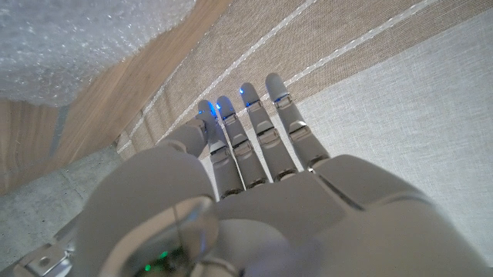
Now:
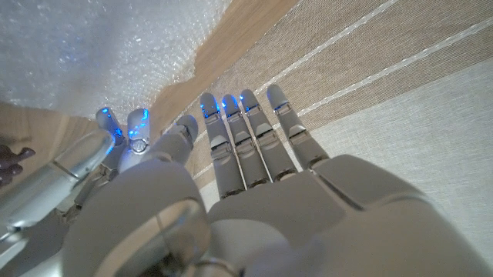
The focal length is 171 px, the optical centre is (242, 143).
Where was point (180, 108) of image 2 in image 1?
[159, 81]
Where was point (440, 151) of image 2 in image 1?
[442, 113]
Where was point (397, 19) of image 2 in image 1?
out of view
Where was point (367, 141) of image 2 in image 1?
[364, 107]
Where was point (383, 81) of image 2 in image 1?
[386, 34]
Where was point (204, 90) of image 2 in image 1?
[183, 59]
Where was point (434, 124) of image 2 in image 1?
[438, 82]
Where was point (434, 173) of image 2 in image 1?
[433, 136]
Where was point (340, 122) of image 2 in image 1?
[336, 87]
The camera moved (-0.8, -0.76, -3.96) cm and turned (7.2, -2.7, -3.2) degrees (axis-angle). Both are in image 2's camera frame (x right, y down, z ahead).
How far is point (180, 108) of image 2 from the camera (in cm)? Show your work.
Match in image 1: (159, 81)
Lens distortion: small, but non-square pixels can throw off triangulation
Depth by eye ≈ 58.5 cm
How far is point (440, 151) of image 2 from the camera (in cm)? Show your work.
Match in image 1: (442, 113)
Lens distortion: small
Without the rotation = (442, 113) rotated by (-7.2, 2.7, 3.2) degrees = (461, 146)
Shift in x = 461 − 440 = 21 px
Pixels from centre = 461 − 242 = 219 px
Depth = (focal length × move right − pixels from centre × move ahead) ÷ shift = (171 × (-0.8) − 219 × (-3.96)) ÷ 21 = (-136.8 − (-867.24)) ÷ 21 = 730.44 ÷ 21 = 34.8 cm
